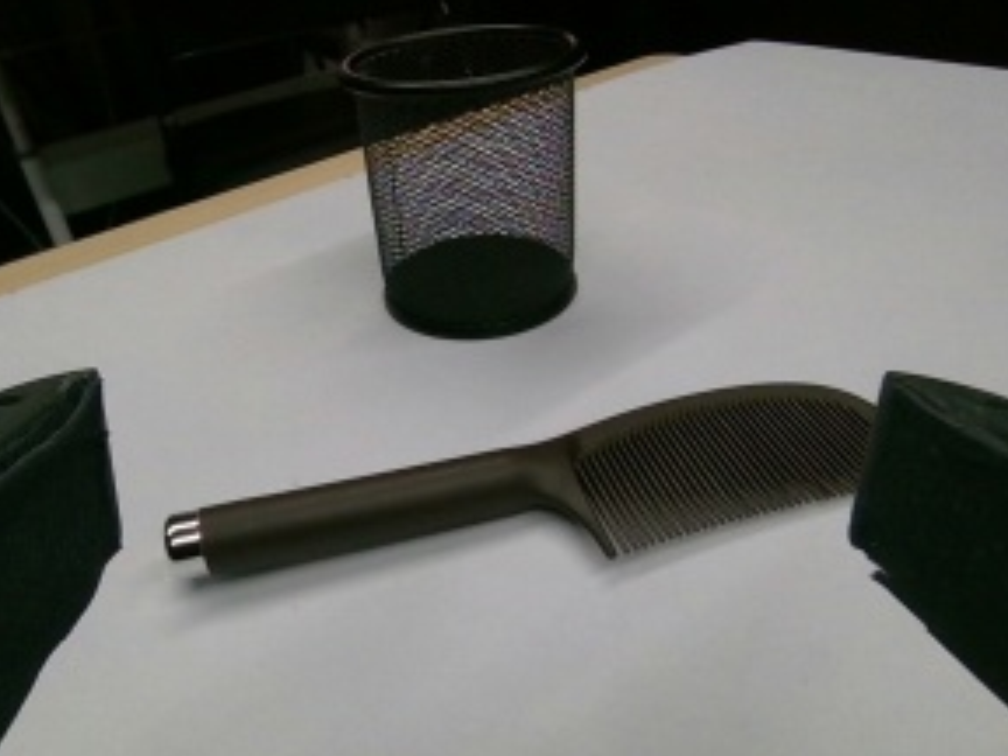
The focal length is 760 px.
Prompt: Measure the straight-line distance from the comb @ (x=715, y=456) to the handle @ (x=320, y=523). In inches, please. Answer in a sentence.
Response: In the real scene, the comb @ (x=715, y=456) and the handle @ (x=320, y=523) are separated by 4.6 in, point to point.

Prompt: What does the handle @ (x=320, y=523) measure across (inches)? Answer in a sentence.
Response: A grasp on the handle @ (x=320, y=523) requires a jaw opening of about 0.8 in.

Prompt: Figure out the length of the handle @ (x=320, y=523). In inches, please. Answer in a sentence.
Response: In the real world, the longest dimension of the handle @ (x=320, y=523) is about 4.1 in.

